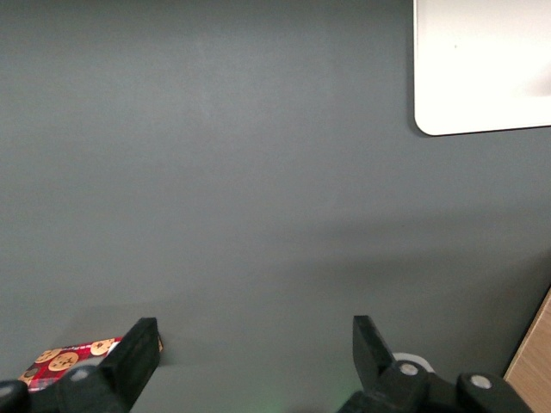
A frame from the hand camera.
| viewer distance to the point at (77,174) | 59 cm |
| the red cookie box at (68,359) camera range | 63 cm |
| nearer to lens (the point at (329,335) / the point at (140,70)) | the point at (140,70) |
